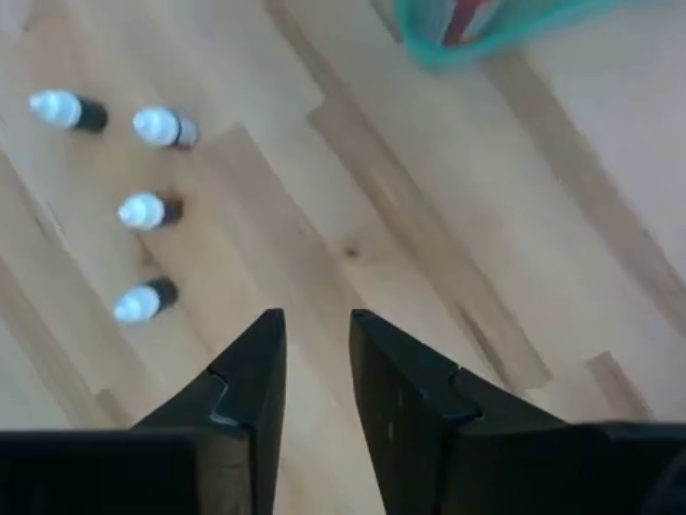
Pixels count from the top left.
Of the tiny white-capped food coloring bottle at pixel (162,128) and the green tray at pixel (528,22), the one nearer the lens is the green tray.
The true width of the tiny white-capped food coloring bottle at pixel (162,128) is 2 centimeters.
